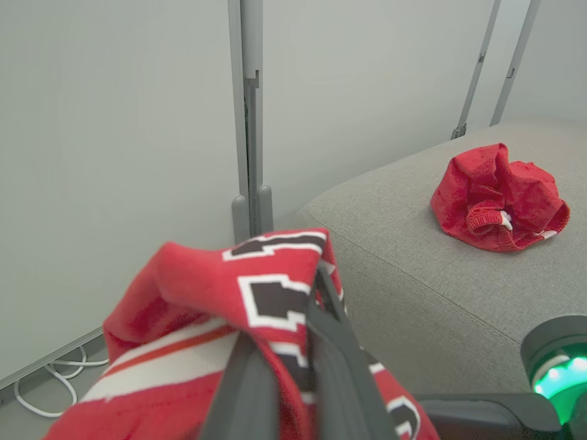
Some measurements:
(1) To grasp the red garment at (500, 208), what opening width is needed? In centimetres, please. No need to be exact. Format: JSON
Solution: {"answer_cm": 12}
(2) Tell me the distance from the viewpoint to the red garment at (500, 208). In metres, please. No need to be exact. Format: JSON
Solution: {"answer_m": 0.44}
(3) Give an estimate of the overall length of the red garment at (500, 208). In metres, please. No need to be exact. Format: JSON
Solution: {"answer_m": 0.17}
